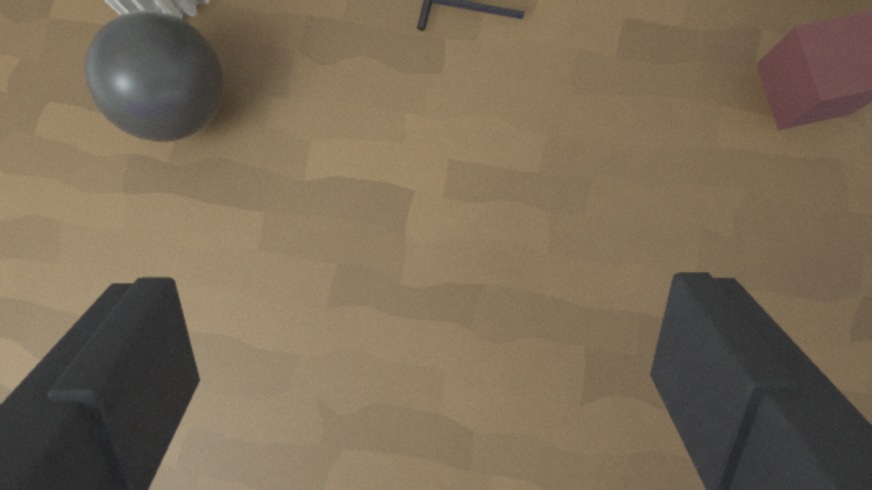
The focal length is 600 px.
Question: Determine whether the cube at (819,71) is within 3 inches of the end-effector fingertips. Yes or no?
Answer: No.

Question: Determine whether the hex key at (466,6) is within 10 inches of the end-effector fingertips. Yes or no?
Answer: Yes.

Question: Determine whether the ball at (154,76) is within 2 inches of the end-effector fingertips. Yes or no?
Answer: No.

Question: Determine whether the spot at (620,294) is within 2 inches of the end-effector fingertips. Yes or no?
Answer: No.

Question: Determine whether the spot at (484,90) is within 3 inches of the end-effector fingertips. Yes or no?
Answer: No.

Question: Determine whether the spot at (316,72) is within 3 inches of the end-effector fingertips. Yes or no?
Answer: No.

